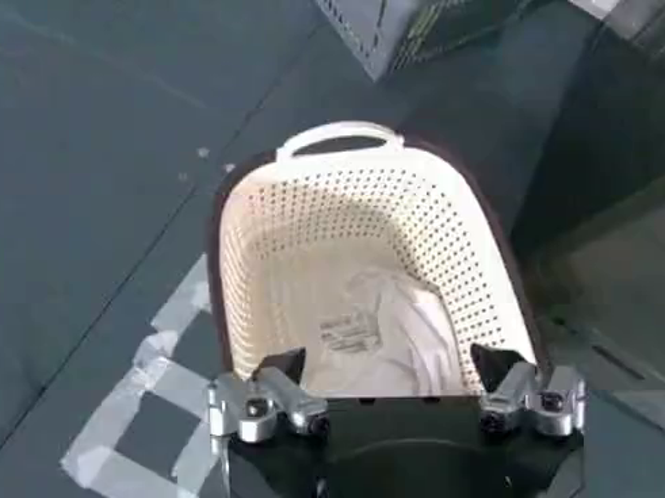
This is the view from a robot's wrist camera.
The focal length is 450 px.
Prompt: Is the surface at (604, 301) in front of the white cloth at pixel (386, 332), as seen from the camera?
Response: Yes

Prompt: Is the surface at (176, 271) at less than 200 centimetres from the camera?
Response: Yes

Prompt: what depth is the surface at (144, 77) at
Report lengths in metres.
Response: 0.787 metres from the camera.

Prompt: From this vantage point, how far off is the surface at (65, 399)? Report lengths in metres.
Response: Roughly 0.596 metres from the viewpoint.

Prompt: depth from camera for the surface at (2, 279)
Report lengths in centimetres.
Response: Its depth is about 63.8 centimetres.

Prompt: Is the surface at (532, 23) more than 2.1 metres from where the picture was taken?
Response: No

